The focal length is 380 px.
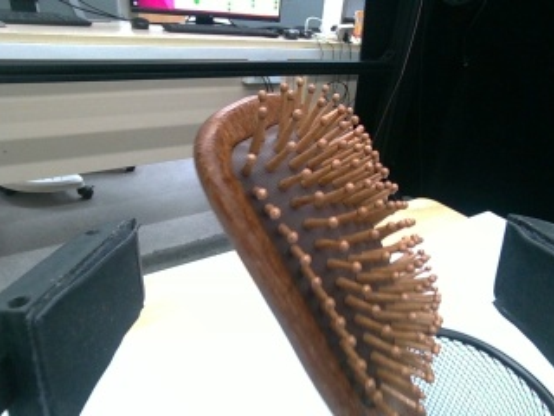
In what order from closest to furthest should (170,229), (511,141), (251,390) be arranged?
(251,390) → (511,141) → (170,229)

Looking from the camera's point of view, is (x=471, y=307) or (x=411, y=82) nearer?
(x=471, y=307)

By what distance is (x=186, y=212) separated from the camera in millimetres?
1659

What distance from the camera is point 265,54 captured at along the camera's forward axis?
1.293 meters

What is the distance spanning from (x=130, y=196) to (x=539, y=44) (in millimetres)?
1647

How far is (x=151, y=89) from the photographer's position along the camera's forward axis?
1.209 metres

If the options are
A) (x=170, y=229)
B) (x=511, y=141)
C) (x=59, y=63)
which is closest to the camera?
(x=59, y=63)

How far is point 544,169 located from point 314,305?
1334mm

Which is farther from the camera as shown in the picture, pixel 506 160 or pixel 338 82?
pixel 338 82

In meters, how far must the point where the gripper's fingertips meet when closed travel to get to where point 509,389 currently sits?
0.136

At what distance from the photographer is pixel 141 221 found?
1.566 meters

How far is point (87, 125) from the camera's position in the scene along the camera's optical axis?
116.4 centimetres

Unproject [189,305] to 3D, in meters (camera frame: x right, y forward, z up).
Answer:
(-0.077, 0.330, -0.086)

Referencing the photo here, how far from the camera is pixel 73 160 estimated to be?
119.4cm

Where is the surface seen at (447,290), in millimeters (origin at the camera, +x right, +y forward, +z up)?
(170, 373, -82)

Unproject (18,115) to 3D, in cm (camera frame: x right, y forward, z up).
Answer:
(-72.9, 105.5, 26.1)

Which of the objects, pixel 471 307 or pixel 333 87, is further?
pixel 333 87

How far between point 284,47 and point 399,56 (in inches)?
15.37

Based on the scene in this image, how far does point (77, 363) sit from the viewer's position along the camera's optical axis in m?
0.068

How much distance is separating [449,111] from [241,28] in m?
0.851

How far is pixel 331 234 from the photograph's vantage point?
0.342ft

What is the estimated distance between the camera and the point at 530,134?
1.165m

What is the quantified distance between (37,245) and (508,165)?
1.683 meters

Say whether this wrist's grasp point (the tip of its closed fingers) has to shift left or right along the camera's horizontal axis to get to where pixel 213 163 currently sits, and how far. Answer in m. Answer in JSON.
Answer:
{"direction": "left", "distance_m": 0.028}

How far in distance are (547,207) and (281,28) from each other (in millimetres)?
1162

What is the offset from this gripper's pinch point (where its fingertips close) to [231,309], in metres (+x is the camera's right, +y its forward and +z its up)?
(-0.050, 0.214, -0.081)

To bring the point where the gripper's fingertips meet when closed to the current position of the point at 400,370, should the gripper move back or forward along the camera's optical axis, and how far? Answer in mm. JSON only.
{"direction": "back", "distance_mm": 24}
